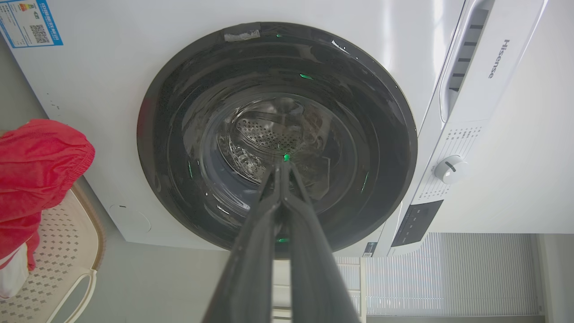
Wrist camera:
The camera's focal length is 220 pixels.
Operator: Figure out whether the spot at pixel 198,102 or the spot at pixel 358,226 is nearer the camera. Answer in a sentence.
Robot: That's the spot at pixel 198,102.
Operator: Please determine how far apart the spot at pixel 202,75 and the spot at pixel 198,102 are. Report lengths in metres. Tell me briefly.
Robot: About 0.050 m.
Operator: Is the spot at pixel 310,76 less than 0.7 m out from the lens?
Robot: Yes.
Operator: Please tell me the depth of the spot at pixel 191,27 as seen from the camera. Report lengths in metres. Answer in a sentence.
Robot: I'd say 0.328 m.
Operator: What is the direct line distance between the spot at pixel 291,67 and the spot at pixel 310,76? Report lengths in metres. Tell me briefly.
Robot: Around 0.032 m, point to point.
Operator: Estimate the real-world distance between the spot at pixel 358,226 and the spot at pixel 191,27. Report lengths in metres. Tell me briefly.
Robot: About 0.472 m apart.
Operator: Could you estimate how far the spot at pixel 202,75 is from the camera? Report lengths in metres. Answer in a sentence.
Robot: The camera is 0.334 m from the spot at pixel 202,75.
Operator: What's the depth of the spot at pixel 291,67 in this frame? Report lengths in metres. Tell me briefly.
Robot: Depth: 0.327 m.
